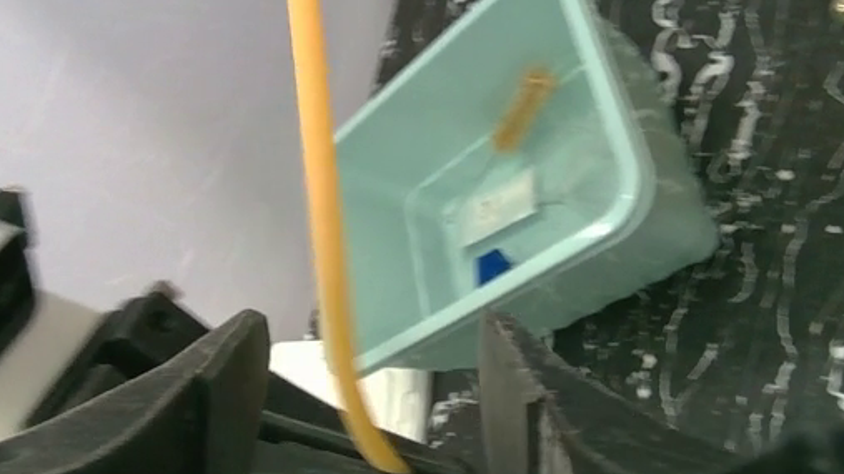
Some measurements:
the brown brush L/R of the fingertips	right
fingertip advance needed to reach the brown brush	36.2 cm
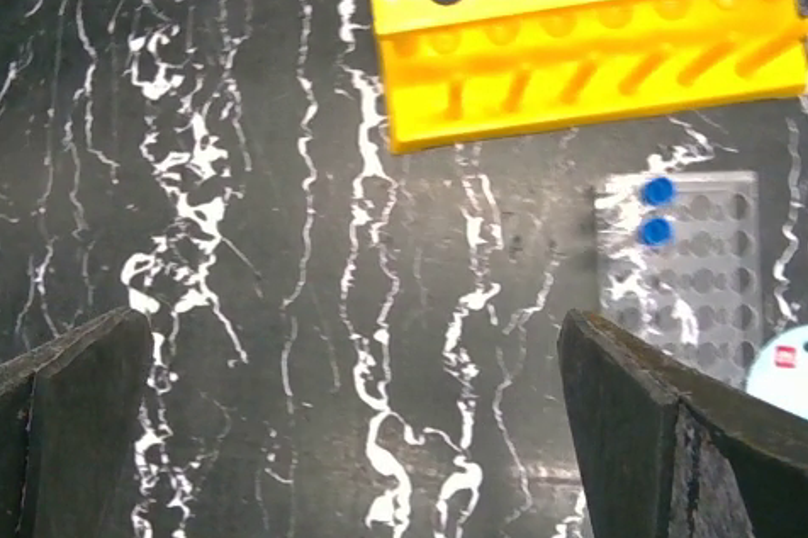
the yellow holed rack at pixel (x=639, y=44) L/R of the fingertips	right
fingertip advance needed to reach the yellow holed rack	24.3 cm
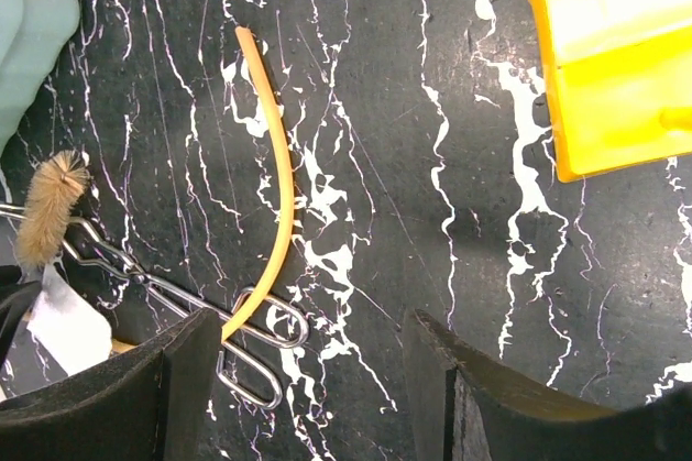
the brown brush at pixel (x=62, y=176) L/R of the fingertips	left
fingertip advance needed to reach the yellow holed rack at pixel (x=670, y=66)	6.9 cm
